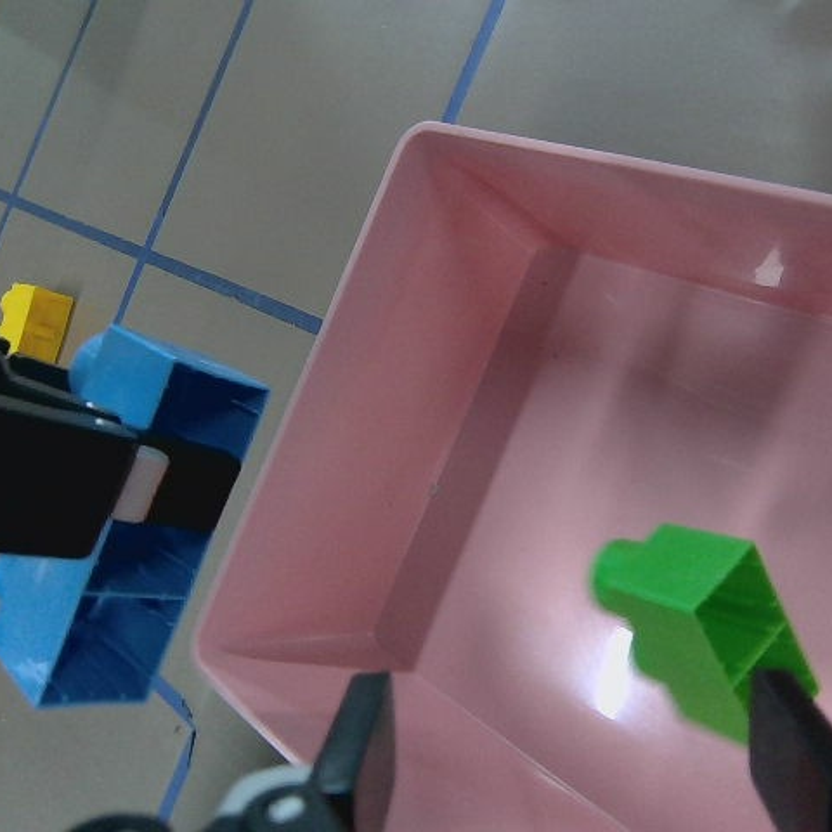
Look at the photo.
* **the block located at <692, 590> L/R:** right
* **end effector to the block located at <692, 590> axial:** 6.2 cm
